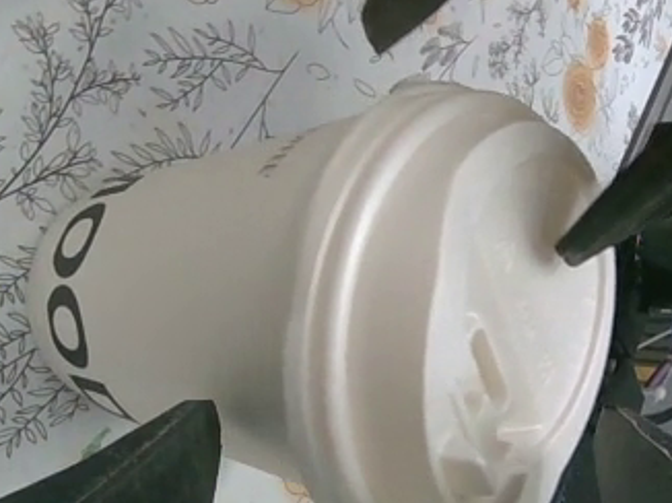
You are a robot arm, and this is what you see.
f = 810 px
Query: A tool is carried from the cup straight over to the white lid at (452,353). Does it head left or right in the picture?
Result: right
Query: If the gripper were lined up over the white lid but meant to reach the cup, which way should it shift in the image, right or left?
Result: left
